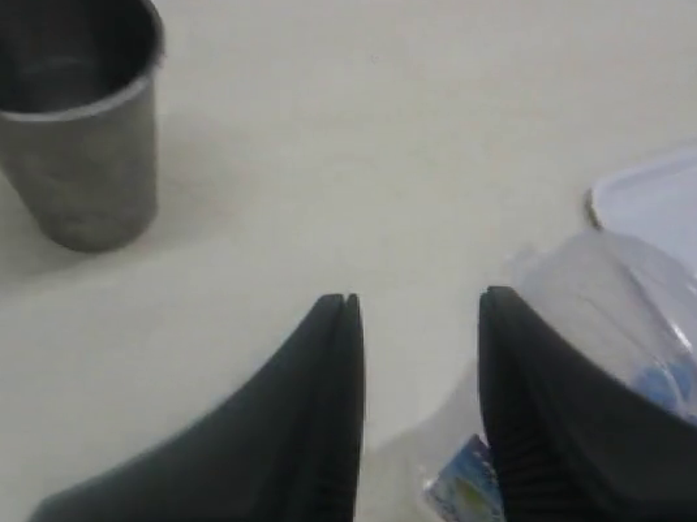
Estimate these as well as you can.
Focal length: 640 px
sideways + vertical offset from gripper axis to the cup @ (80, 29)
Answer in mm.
Left 160 mm, then up 38 mm
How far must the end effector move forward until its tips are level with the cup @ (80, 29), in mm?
214 mm
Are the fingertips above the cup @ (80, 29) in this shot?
No
